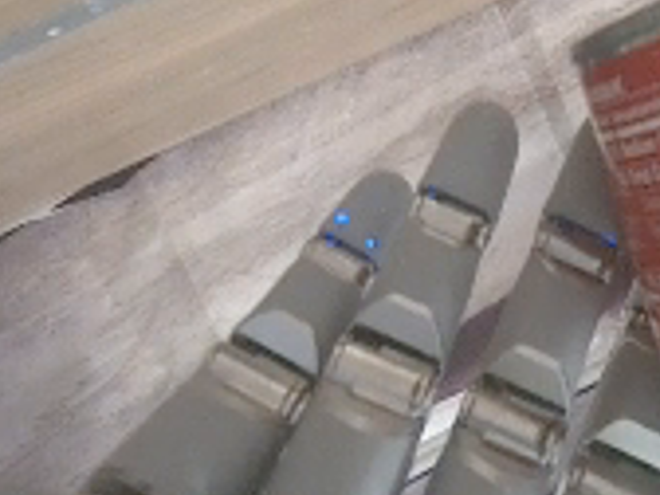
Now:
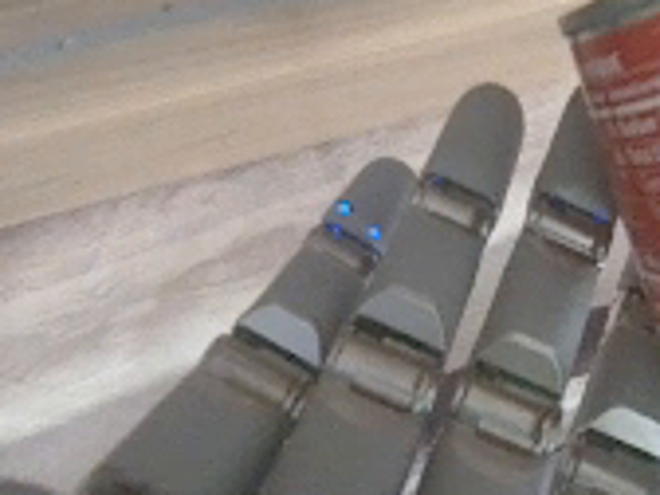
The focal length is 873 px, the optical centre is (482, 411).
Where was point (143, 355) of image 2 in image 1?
hidden
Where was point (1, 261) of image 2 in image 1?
[216, 160]
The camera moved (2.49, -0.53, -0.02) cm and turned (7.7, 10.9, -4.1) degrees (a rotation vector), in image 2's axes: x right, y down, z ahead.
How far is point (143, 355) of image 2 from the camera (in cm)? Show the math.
Match in image 1: hidden, so can't triangulate
Estimated depth ≈ 51.3 cm
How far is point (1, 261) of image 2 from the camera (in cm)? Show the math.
Match in image 1: (216, 160)
Lens distortion: small, but non-square pixels can throw off triangulation
Estimated depth ≈ 49.6 cm
